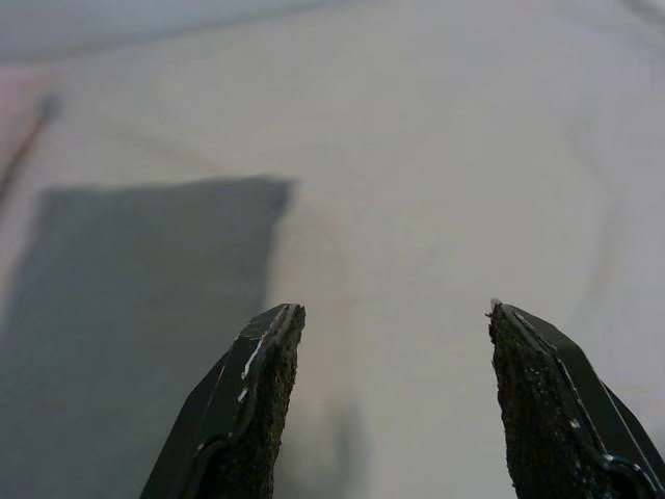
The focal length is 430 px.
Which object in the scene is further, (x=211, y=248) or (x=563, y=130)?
(x=563, y=130)

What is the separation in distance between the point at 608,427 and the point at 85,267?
1.206 feet

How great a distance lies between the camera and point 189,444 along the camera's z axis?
2.61 inches

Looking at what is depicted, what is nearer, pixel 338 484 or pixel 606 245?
pixel 338 484

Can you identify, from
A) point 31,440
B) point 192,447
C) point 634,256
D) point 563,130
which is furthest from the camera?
point 563,130

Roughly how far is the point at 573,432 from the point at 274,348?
56 millimetres

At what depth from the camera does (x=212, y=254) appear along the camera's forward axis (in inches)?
13.76

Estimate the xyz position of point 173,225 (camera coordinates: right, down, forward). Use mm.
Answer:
(-135, -20, 366)

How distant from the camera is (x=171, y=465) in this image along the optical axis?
0.064 meters

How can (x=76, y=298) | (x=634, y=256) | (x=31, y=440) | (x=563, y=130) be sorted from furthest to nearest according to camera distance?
(x=563, y=130), (x=634, y=256), (x=76, y=298), (x=31, y=440)

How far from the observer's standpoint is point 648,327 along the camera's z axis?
367 mm

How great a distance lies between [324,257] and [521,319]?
0.355 meters

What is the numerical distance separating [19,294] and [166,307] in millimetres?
136

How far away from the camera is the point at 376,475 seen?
0.328 metres

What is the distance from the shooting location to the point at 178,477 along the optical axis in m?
0.062

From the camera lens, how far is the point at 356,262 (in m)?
0.441

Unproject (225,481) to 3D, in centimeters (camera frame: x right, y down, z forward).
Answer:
(-1.6, 3.7, 6.7)

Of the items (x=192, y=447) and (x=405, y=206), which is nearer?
(x=192, y=447)

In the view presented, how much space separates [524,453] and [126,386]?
0.269m

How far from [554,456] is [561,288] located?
1.221 feet

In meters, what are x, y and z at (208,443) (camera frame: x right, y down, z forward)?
(-0.019, 0.030, 0.066)

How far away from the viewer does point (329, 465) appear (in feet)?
1.106

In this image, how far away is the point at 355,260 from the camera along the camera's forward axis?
442mm
